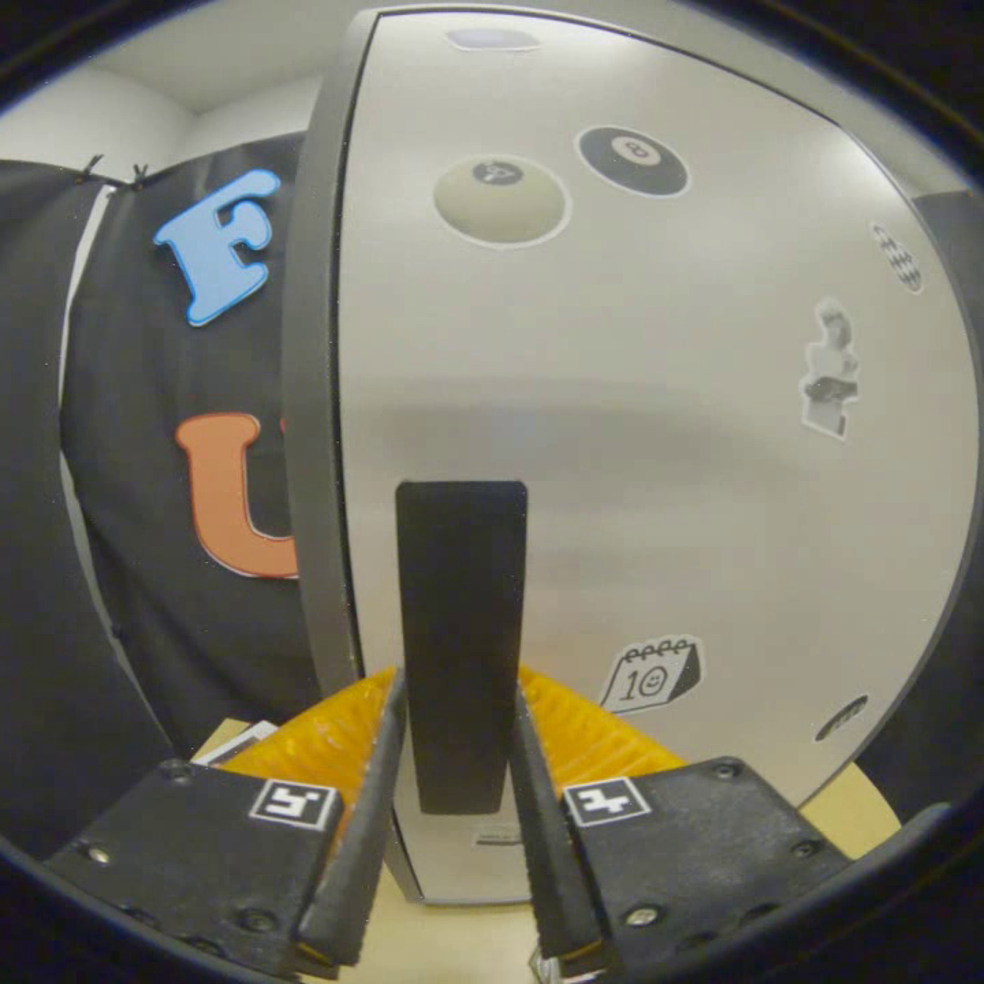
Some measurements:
Input: Measured side to side, is the dark vertical handle at (459, 517) larger than 1.8cm?
Output: Yes.
Input: Range to the dark vertical handle at (459, 517) (centimetres)? Answer in a sentence.
Output: From the viewpoint of this photo, the dark vertical handle at (459, 517) is 10.5cm away.
